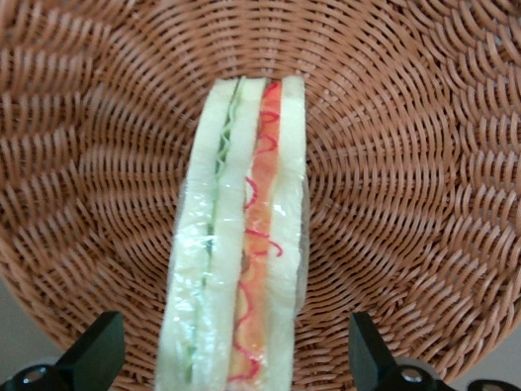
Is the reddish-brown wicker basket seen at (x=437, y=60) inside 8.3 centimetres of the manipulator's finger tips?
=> no
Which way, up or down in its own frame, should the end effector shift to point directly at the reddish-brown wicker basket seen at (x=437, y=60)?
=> up
